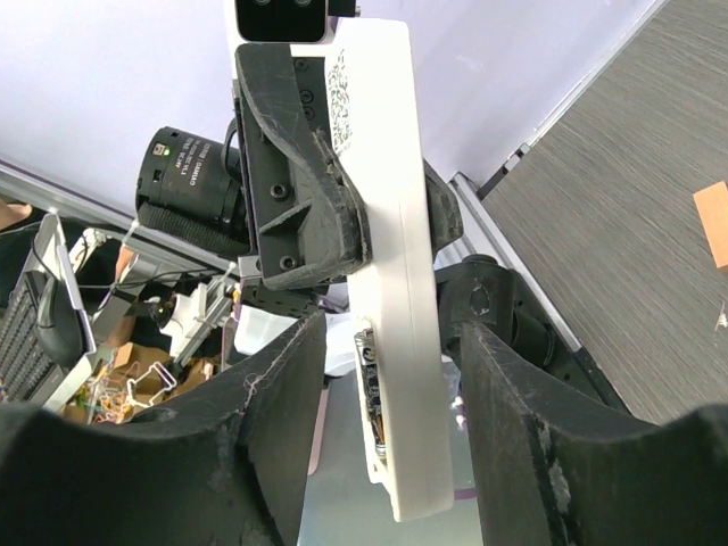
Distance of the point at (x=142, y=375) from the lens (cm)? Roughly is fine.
346 cm
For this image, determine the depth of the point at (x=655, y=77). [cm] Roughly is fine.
49 cm
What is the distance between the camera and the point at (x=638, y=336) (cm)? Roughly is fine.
40 cm
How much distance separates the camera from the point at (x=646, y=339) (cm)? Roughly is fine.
40 cm
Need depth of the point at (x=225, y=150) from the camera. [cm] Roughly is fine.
28 cm
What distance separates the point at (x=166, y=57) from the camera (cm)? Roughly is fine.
54 cm
